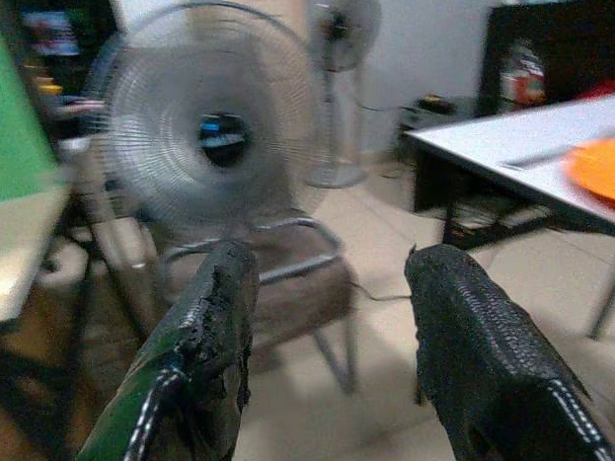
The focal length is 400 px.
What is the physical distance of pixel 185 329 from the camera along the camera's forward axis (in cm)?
6.2

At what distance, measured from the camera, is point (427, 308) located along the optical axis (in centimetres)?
8.2

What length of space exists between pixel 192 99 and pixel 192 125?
4.5cm

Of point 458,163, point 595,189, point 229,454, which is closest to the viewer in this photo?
point 229,454

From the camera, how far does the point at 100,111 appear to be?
670 millimetres

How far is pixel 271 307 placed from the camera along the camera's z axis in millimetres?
800

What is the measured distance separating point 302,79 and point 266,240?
14.90 inches

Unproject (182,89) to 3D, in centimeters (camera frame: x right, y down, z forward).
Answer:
(-21.3, -24.0, 67.8)

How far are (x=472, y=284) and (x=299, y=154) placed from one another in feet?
2.36

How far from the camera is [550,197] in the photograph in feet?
1.49

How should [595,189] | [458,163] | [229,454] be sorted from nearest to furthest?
1. [229,454]
2. [595,189]
3. [458,163]

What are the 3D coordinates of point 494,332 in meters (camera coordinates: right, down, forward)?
(0.030, 0.016, 0.064)

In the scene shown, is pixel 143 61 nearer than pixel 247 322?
No

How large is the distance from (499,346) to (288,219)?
0.94 meters

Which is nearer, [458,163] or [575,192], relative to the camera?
[575,192]

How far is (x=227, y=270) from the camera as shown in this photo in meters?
0.08

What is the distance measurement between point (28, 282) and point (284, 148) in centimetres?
46.7

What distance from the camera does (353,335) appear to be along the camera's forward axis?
3.058 ft

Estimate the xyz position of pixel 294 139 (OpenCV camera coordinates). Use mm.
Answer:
(-24, -172, 757)

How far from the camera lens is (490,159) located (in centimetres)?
56.6

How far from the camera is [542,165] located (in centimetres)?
52.5

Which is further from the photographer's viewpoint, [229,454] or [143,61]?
[143,61]

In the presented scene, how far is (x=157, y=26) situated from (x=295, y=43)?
23.4cm
